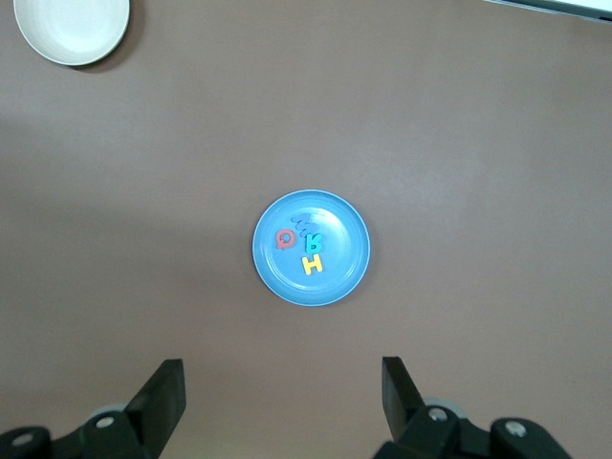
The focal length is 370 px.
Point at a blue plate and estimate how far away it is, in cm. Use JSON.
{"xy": [286, 272], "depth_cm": 64.4}
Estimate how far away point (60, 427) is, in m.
0.699
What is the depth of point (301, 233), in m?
0.639
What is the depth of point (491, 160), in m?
0.618
